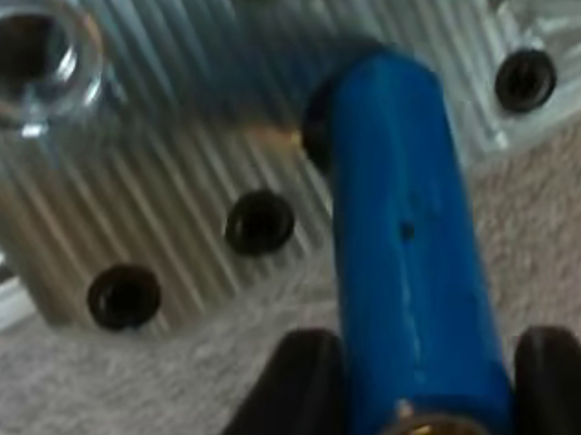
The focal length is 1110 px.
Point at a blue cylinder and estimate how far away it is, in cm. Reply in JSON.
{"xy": [431, 434], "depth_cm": 9.8}
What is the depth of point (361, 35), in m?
0.161
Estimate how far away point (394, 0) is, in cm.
16.1
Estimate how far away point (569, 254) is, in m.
0.255
